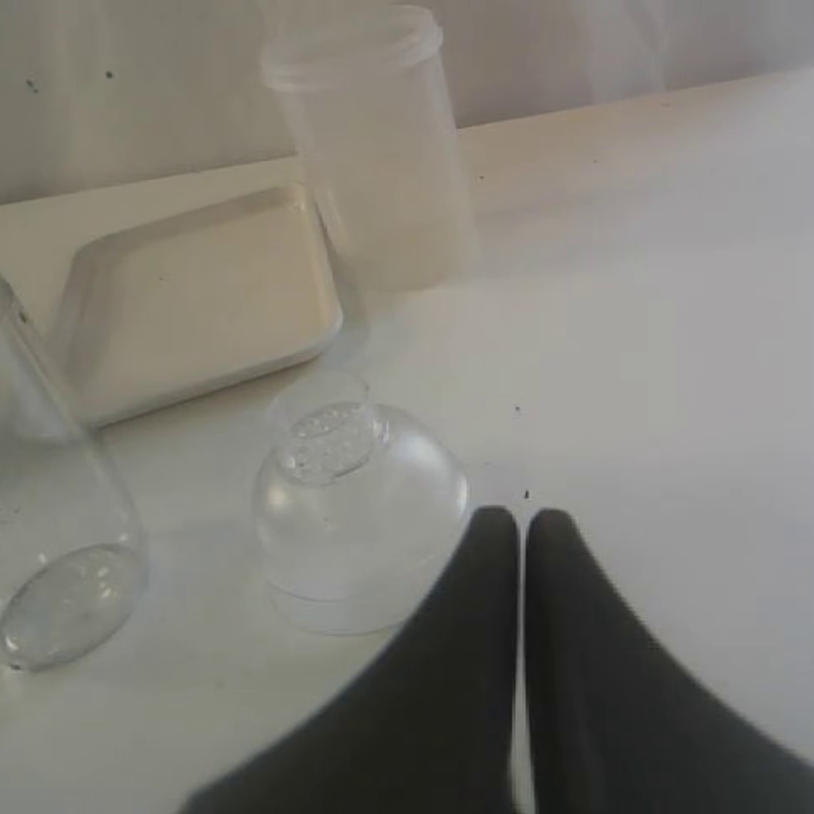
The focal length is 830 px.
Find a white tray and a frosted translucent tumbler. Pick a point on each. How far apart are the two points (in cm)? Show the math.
White tray: pixel (200, 301), depth: about 54.7 cm
Frosted translucent tumbler: pixel (360, 85), depth: about 43.2 cm
Offset across the image: about 16.0 cm
Depth offset = 54.7 - 43.2 = 11.5 cm
Total distance = sqrt(offset across the image^2 + depth offset^2) = sqrt(16.0^2 + 11.5^2) = 19.7 cm
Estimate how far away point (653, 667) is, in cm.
7.9
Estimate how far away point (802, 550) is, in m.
0.313
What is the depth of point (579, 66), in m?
0.695
